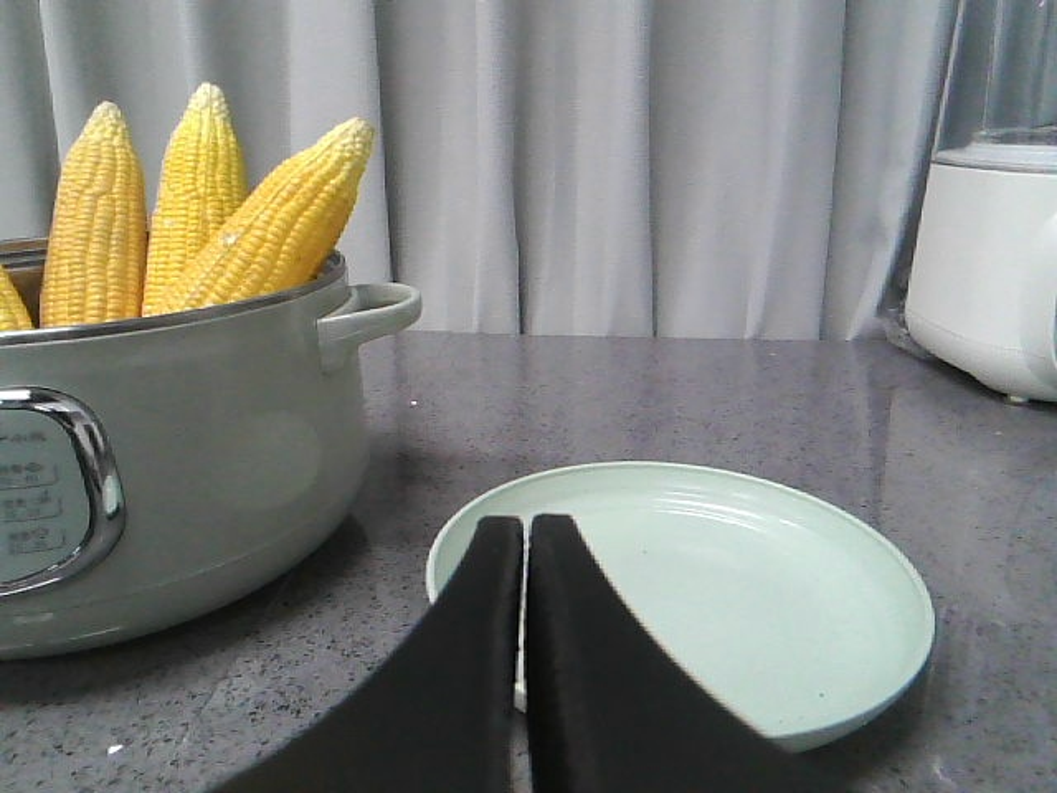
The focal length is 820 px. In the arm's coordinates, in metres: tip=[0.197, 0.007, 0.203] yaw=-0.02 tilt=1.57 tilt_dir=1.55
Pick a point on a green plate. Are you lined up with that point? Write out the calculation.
Green plate: pixel (892, 635)
Going straight down, the gripper lands: below the image
Offset right in the image ≈ 0.135 m
Offset up in the image ≈ 0.146 m
Image right, in the arm's axes = (cos(yaw), sin(yaw)) = (cos(-0.02), sin(-0.02)) = (1.000, -0.020)
Image up, in the arm's axes = (-sin(yaw), cos(yaw)) = (0.020, 1.000)
Move = offset right · image right + offset up · image up = 0.135 · (1.000, -0.020) + 0.146 · (0.020, 1.000) = (0.138, 0.143) m
Goal = tip + move = (0.197, 0.007) + (0.138, 0.143) = (0.335, 0.150) m
Distance to move = √(0.138² + 0.143²) = 0.199 m
Lined up (within 0.02 m)? 0.199 ≥ 0.02, so no
